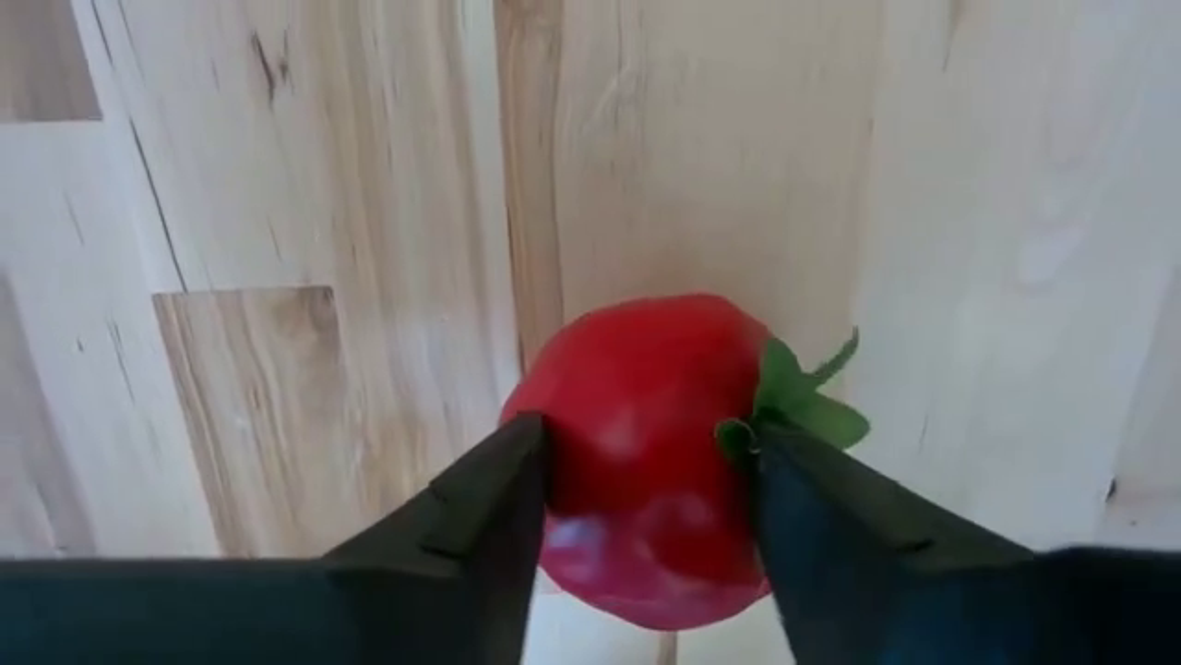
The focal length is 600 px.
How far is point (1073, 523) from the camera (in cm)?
18.2
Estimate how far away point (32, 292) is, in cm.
14.1
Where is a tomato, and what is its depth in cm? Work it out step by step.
Position in the image: (641, 377)
Edges: (635, 302), (635, 623)
Apparent size = 623 - 302 = 321 px
True size: about 5.8 cm
Depth = focal length * true size / apparent size = 600 * 5.8 / 321 = 10.8 cm
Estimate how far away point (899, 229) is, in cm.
15.0
